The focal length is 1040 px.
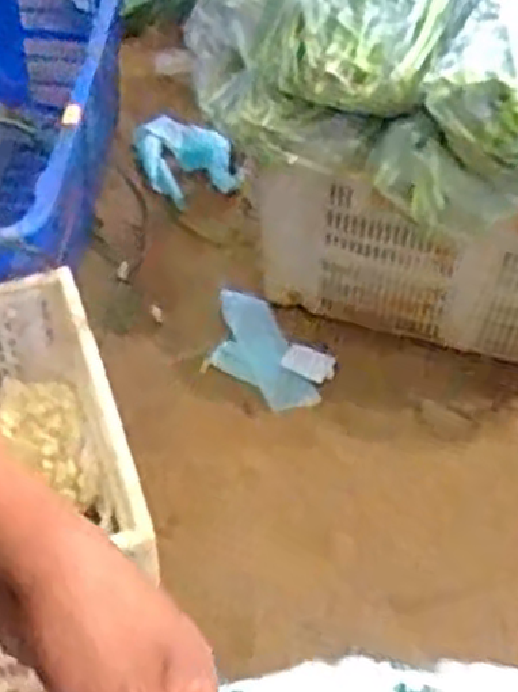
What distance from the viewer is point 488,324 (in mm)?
1461

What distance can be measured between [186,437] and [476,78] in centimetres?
63.8

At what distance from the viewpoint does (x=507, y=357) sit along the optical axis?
1512 millimetres

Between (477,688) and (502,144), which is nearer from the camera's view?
(477,688)

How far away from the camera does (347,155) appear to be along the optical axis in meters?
1.186

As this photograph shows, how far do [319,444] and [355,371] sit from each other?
0.443ft

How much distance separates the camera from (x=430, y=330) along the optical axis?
150.6 cm

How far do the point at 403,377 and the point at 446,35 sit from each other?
0.545 metres

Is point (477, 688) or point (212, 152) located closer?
point (477, 688)

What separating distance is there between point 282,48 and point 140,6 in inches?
35.67

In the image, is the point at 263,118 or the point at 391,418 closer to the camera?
the point at 263,118

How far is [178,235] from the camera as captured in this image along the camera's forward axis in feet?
5.408

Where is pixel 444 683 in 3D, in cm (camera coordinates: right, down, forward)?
(10.5, 19.1, 61.6)

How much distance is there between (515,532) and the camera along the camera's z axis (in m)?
1.390

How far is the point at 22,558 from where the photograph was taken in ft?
1.194

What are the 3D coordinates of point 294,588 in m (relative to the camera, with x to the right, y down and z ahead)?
(0.045, 0.308, 1.364)

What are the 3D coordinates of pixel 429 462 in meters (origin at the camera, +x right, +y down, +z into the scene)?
(0.232, 0.156, 1.448)

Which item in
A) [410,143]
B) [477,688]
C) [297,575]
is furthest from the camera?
[297,575]

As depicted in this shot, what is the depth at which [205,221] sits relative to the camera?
65.17 inches

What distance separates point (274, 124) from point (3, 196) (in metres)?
0.696

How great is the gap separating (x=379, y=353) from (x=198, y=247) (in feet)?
1.111

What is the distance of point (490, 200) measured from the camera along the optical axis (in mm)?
1116

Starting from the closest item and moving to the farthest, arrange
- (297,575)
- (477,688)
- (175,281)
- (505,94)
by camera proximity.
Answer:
(477,688), (505,94), (297,575), (175,281)
